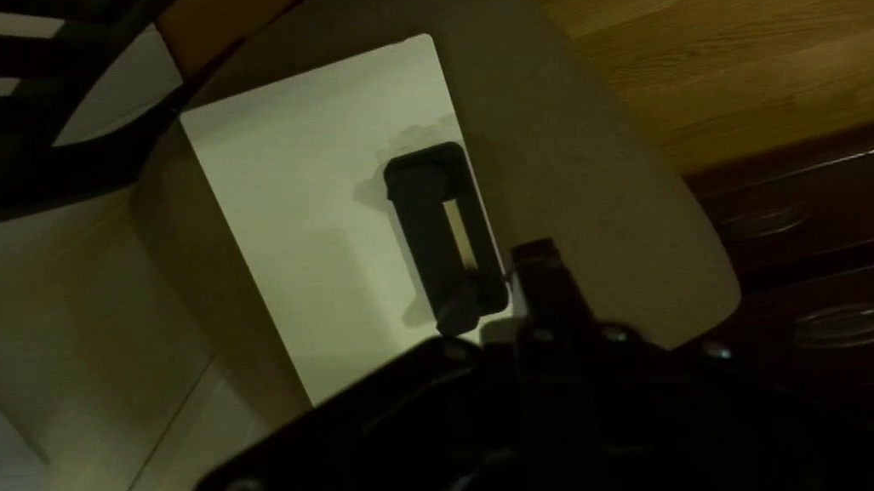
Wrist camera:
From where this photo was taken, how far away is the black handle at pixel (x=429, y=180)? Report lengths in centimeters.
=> 43.7 cm from the camera.
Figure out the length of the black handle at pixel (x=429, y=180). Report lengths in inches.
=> Somewhere around 5.2 in.
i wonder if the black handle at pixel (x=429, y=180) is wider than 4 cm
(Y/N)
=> Y
